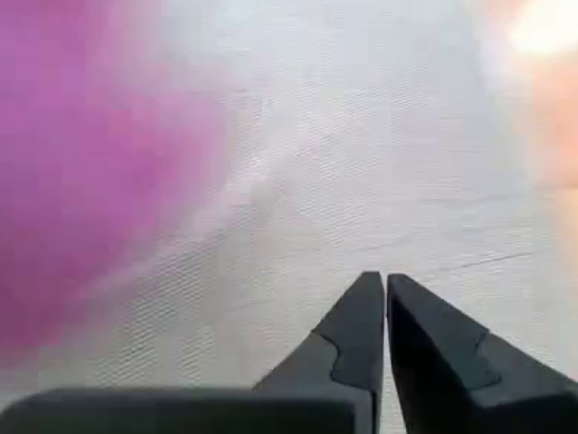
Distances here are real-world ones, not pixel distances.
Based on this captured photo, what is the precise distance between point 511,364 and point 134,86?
135 millimetres

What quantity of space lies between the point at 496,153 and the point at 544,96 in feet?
0.220

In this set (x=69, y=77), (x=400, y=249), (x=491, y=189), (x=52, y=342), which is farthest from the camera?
(x=491, y=189)

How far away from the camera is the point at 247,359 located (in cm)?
14.0

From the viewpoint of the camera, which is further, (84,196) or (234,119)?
(234,119)

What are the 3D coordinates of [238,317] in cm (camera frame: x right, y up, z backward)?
(-1.4, -2.9, -14.3)

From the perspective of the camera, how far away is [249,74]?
17.3 cm

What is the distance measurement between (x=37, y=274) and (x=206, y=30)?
9.7cm

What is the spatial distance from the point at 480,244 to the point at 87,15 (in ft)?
0.538

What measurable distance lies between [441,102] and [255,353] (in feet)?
0.458

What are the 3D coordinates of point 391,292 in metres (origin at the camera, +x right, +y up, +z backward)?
(0.020, -0.015, -0.091)

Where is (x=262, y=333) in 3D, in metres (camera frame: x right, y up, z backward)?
(-0.007, -0.034, -0.144)

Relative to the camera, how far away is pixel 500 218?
0.660 ft

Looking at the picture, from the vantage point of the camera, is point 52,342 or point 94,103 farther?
point 94,103

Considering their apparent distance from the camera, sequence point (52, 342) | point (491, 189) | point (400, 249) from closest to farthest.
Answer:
1. point (52, 342)
2. point (400, 249)
3. point (491, 189)

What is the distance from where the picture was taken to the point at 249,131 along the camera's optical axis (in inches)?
6.49

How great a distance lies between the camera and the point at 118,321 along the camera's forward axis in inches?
5.13

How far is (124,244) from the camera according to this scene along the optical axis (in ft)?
0.450

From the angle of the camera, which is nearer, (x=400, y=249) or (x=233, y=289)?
(x=233, y=289)

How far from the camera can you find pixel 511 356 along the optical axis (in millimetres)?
63

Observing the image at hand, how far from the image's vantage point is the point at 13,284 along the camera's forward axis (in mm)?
124

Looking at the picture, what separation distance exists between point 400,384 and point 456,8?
8.48 inches

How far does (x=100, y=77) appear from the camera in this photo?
150mm
